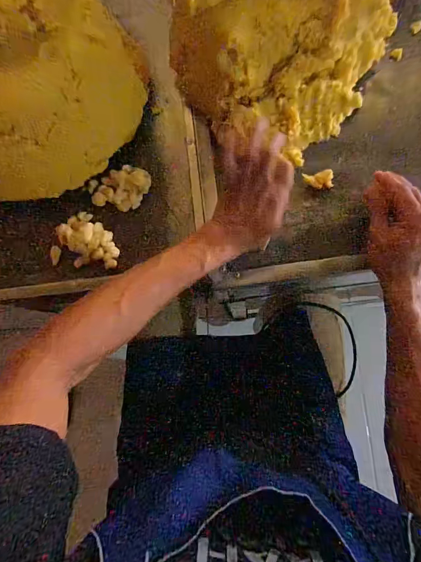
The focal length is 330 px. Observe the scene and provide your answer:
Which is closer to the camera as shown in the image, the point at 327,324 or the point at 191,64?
the point at 191,64

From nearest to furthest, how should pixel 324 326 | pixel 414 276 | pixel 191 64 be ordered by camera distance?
1. pixel 414 276
2. pixel 191 64
3. pixel 324 326

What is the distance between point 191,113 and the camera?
0.521m

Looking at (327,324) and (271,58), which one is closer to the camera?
(271,58)

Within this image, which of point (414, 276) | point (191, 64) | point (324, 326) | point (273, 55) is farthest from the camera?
point (324, 326)

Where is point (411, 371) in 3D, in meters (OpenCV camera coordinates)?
(0.235, 0.106, 0.377)

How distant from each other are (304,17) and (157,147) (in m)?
0.267

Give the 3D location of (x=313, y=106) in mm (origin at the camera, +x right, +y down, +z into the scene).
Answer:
(152, -260, 464)

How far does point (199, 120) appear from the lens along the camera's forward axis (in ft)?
1.685

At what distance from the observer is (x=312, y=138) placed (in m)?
0.473

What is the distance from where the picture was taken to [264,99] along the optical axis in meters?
0.450

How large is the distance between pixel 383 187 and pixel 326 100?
0.169 m

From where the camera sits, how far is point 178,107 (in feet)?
1.729

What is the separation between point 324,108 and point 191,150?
0.691 ft

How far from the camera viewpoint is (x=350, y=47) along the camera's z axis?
424 millimetres

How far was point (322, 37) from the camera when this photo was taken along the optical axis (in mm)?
402

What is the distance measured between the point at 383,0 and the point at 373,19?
0.022m

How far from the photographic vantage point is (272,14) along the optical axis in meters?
0.403

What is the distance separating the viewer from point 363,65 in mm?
465

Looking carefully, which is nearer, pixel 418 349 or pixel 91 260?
pixel 418 349

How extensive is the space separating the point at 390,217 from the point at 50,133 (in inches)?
17.95

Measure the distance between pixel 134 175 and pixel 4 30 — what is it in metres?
0.209

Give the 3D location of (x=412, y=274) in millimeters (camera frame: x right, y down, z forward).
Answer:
(239, -9, 374)
